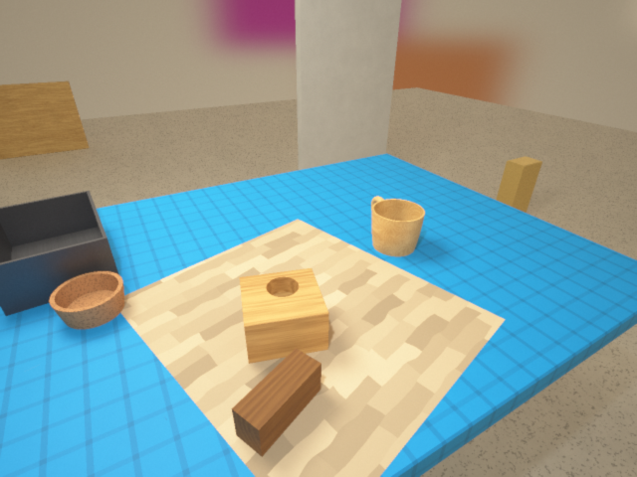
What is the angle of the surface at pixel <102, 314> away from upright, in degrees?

About 10°.

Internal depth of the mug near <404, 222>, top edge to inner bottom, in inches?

About 2 inches.

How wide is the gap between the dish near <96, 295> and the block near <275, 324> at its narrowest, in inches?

About 5 inches.

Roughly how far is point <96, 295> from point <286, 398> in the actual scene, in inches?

About 11 inches.

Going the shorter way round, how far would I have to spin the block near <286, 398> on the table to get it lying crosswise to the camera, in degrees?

About 53°.

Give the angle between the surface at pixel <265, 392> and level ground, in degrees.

About 0°.

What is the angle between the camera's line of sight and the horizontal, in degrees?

About 31°.

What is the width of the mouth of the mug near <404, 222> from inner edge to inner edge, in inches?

About 3 inches.

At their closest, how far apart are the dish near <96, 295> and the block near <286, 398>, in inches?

About 8 inches.

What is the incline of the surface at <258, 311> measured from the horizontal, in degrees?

About 0°.

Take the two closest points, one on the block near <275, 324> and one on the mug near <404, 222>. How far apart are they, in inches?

About 5 inches.

